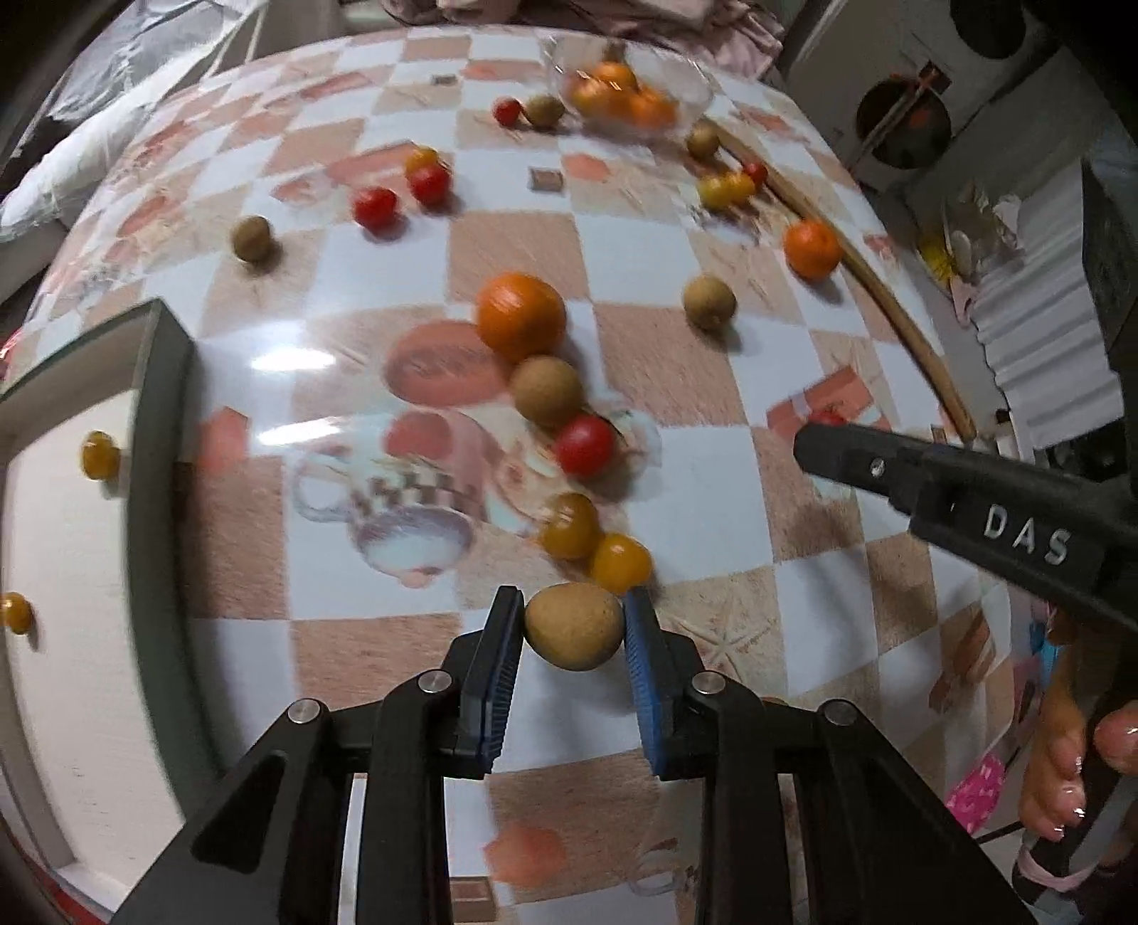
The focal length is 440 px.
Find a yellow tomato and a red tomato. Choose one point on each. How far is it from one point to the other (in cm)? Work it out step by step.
Yellow tomato: at (622, 563), depth ≈ 14.5 cm
Red tomato: at (587, 445), depth ≈ 15.0 cm
Difference in the image plane ≈ 4.2 cm
Depth difference = 15.0 - 14.5 = 0.5 cm
Total distance = √(difference in the image plane² + depth difference²) = √(4.2² + 0.5²) = 4.2 cm
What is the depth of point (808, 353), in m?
0.213
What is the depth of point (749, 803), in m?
0.047
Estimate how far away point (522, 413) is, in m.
0.156
